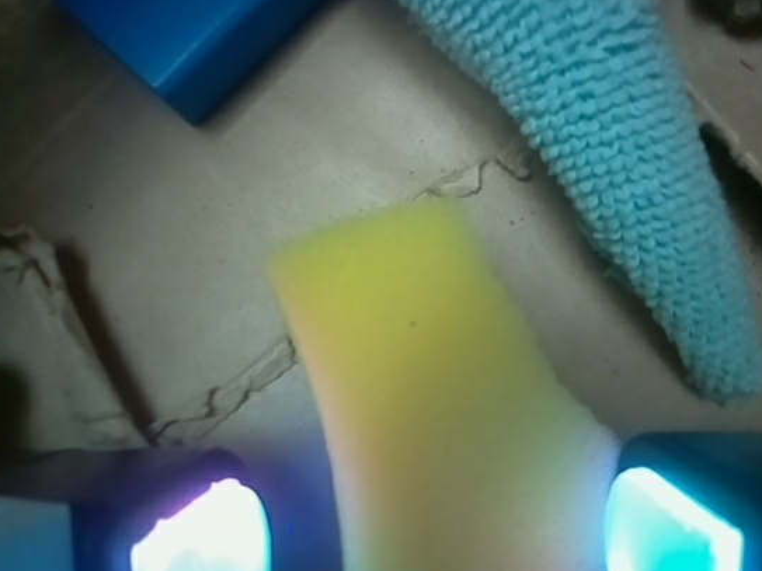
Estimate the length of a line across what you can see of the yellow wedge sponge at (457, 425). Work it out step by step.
Physical size ~ 4.5 cm
Opposite edges: (330, 454), (574, 399)
Apparent size = sqrt((574 - 330)**2 + (454 - 399)**2) = 250 px
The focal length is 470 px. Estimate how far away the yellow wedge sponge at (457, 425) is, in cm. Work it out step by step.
Depth = focal length * physical size / apparent size = 470 * 4.5 / 250 = 8.5 cm
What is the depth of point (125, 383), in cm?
8.3
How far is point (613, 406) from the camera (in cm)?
8.4
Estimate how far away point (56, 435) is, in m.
0.079
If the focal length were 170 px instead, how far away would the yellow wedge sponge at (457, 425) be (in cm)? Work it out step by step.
Depth = focal length * physical size / apparent size = 170 * 4.5 / 250 = 3.1 cm
